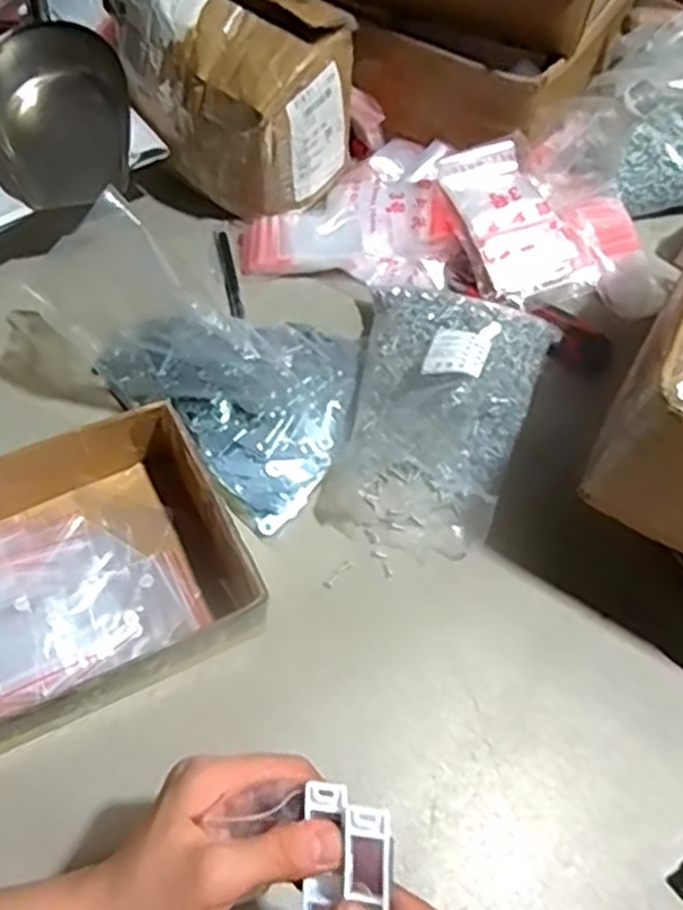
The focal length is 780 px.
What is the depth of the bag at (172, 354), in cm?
66.2
